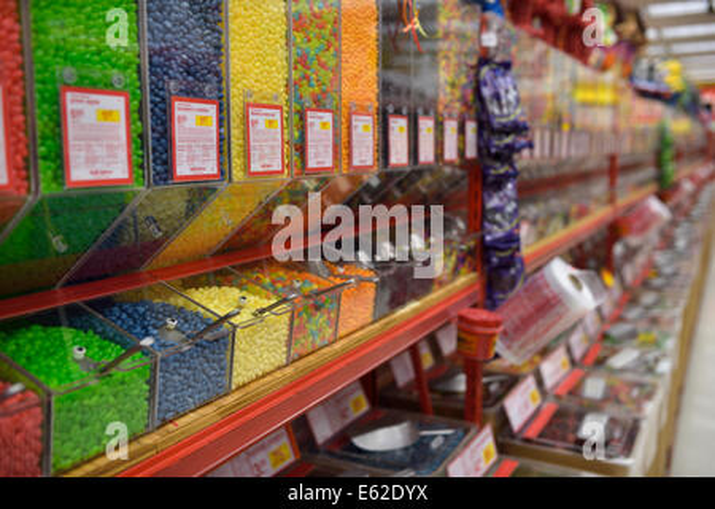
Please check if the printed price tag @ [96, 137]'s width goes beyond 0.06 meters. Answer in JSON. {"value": true}
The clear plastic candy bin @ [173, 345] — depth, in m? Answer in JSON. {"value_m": 1.65}
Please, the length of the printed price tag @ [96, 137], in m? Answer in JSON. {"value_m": 0.15}
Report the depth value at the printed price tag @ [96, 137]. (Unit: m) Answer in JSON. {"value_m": 1.50}
